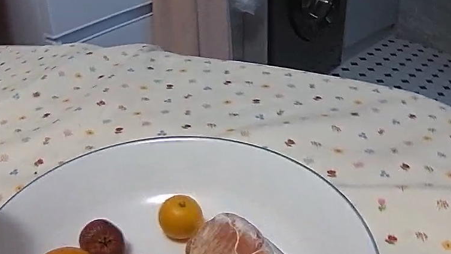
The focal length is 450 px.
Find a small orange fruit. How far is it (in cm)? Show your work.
Location: (180, 213)
Endpoints: (164, 232), (195, 201)
Span in pixels = √((195 - 164)² + (232 - 201)²) = 44 px
Real span ≈ 2.5 cm
Distance from the camera = focal length × real span / span in pixels = 450 × 2.5 / 44 = 25.6 cm
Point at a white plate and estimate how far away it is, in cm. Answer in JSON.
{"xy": [120, 184], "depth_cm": 26.1}
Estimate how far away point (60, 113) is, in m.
0.377
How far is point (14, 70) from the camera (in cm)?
46.2
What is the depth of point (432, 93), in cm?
198.3
